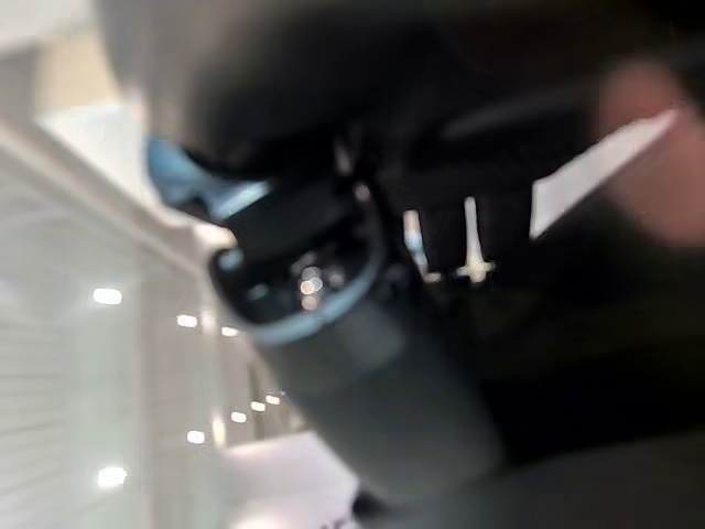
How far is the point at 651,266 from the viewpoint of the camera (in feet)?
0.294

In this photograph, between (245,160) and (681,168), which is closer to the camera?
(245,160)

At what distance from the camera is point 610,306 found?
91 millimetres

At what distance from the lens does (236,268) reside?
0.079m

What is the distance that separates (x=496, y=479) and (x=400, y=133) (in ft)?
0.280

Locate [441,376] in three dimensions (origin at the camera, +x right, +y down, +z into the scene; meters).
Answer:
(0.022, 0.025, 0.082)

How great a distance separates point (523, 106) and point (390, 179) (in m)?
0.028

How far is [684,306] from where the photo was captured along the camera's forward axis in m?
0.084

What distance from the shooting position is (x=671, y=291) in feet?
0.280

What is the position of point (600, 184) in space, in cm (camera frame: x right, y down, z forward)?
(7.9, -2.9, 10.6)

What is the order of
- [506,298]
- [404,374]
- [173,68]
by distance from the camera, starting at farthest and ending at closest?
[506,298], [404,374], [173,68]

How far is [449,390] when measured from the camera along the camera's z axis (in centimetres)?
8.3

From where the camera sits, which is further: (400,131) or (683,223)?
(683,223)

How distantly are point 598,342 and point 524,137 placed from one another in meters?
0.060

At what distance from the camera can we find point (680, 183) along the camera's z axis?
8.8 centimetres

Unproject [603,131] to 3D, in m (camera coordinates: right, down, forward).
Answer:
(0.049, -0.028, 0.064)

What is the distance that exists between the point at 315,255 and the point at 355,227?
1.1 centimetres

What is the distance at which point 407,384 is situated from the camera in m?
0.079

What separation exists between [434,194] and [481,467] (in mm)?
70

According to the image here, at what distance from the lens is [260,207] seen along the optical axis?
0.233ft

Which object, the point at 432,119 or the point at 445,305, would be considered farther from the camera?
the point at 445,305

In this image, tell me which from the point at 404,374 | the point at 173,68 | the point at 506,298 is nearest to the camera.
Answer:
the point at 173,68

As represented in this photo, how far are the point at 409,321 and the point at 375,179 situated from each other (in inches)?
1.32
